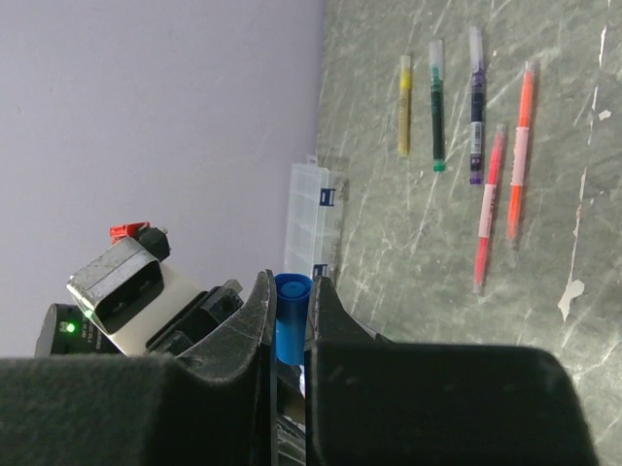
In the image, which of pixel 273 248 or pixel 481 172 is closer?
pixel 481 172

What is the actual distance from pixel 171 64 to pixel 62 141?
201 mm

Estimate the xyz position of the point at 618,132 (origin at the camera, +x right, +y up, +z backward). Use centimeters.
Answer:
(20.9, 6.8, -28.0)

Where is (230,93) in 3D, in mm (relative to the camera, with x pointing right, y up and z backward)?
(-135, 235, -711)

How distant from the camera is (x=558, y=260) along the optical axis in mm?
320

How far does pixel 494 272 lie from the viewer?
0.379 m

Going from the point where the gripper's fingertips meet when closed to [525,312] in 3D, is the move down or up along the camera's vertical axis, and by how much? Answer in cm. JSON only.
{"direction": "down", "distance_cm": 4.8}

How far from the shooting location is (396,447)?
0.030 m

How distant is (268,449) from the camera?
65mm

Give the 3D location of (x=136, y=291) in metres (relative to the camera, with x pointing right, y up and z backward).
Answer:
(-0.097, -0.033, -0.237)

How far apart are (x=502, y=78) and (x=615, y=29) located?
0.320ft

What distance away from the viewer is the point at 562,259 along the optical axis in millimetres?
317

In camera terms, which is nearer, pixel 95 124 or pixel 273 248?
pixel 95 124

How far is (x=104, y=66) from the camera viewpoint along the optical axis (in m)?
0.634

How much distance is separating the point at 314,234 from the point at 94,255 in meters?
0.346

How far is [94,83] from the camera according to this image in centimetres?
63.3

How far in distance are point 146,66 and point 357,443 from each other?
731 mm

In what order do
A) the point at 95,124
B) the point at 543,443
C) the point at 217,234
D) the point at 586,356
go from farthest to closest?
the point at 217,234 > the point at 95,124 > the point at 586,356 > the point at 543,443

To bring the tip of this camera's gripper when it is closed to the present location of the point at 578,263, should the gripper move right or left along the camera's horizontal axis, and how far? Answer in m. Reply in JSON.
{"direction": "right", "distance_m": 0.200}

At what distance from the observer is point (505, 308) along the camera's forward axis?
14.41 inches

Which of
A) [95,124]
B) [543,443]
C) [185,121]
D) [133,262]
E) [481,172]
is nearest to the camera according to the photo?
[543,443]

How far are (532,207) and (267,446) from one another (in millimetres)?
340

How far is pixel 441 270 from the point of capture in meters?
0.445

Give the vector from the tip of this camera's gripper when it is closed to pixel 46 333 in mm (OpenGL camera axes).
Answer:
(-174, -49, -134)

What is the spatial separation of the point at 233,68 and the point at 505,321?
1.892ft

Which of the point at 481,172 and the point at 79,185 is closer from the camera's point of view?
the point at 481,172

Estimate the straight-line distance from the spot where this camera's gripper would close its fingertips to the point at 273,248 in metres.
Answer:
0.632
